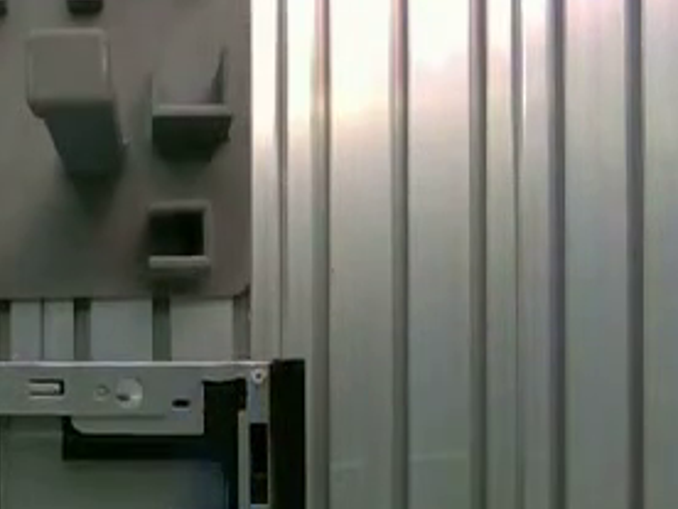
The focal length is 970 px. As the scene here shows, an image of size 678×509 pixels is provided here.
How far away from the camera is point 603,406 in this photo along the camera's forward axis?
0.511 meters

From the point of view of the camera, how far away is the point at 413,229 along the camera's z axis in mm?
506

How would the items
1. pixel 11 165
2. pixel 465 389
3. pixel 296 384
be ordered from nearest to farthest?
pixel 296 384, pixel 11 165, pixel 465 389

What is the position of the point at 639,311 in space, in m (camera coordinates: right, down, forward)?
(0.149, 0.030, 0.520)

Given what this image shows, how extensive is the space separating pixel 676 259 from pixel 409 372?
148 millimetres

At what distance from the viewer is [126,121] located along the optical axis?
48.0cm

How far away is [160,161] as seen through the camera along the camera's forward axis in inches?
18.97

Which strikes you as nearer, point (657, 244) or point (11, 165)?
point (11, 165)

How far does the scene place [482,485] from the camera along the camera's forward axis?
19.49 inches

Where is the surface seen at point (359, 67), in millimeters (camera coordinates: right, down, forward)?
(9, -93, 513)

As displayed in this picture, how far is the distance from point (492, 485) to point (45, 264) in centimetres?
24.9

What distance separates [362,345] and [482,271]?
72 millimetres

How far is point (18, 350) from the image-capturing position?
0.462m

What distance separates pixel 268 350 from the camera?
485mm

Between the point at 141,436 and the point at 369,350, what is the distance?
7.95 inches

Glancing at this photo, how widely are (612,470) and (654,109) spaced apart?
0.603ft

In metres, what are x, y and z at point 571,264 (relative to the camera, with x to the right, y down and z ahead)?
(0.115, 0.007, 0.517)

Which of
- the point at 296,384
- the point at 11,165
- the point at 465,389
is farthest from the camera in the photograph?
the point at 465,389

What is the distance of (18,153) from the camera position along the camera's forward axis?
0.470 m

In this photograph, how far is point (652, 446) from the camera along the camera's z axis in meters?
0.512

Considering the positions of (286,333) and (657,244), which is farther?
(657,244)

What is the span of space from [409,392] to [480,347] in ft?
0.140

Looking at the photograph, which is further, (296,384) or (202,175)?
(202,175)
